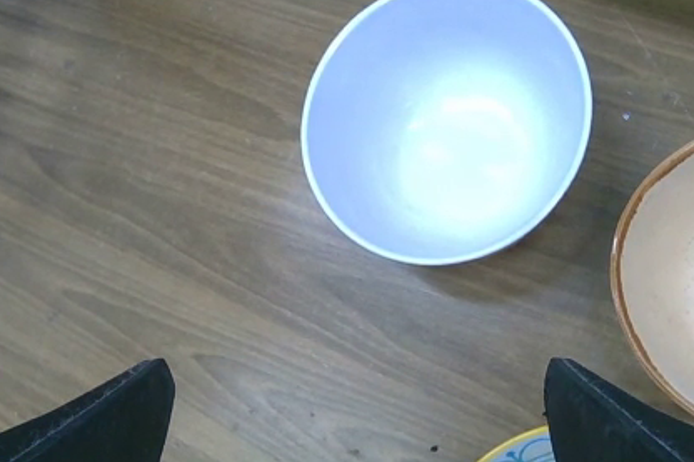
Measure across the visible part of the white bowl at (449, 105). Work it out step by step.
Real size: about 11.4 cm
Edges: (302, 120), (589, 120)
Apparent size = 589 - 302 = 287 px
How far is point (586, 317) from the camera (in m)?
0.292
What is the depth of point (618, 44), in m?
0.298
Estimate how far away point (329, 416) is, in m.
0.326
